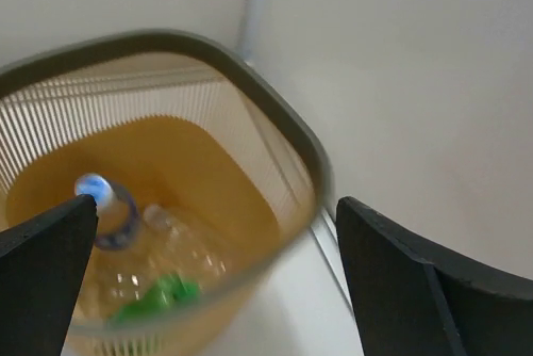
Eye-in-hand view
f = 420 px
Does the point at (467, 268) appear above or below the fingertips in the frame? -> below
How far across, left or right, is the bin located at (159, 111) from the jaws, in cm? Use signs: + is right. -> -7.5
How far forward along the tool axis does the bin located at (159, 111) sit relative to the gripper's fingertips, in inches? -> 9.8
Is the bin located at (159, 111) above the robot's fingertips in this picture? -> yes
